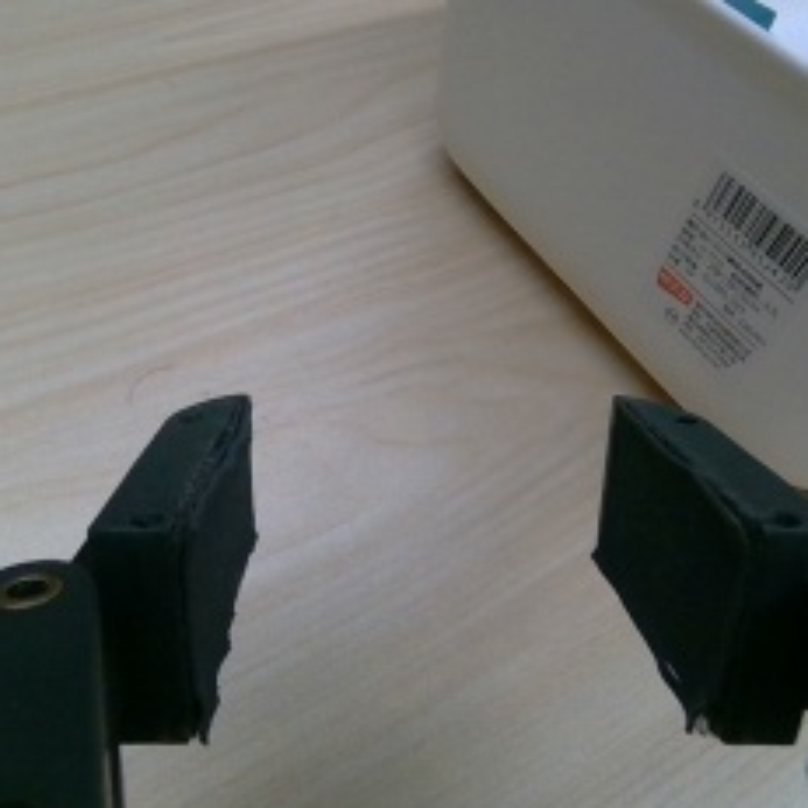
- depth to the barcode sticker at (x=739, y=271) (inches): 5.7
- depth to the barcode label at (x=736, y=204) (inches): 5.4
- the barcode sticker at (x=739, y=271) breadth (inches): 1.0
